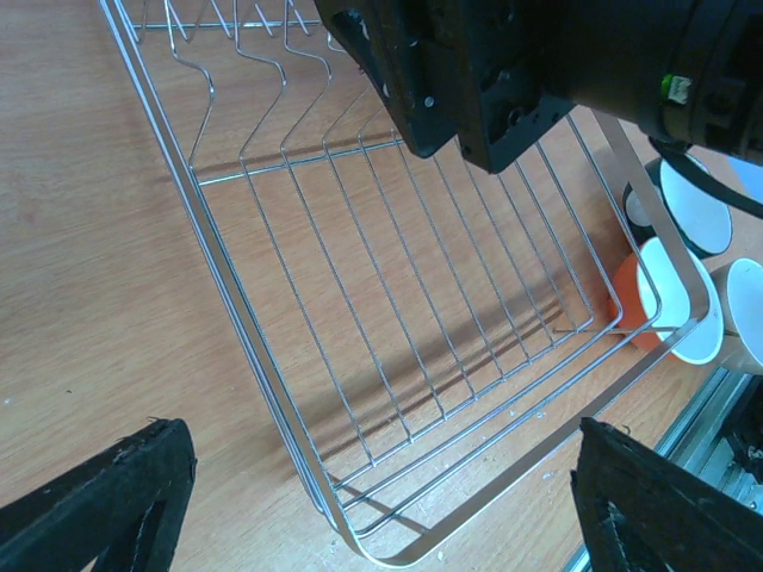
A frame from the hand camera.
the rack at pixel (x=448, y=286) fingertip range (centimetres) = 28.0
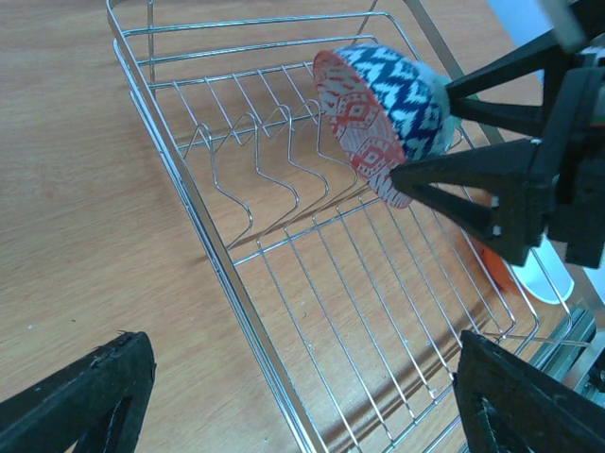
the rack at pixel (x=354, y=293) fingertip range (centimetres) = 27.5
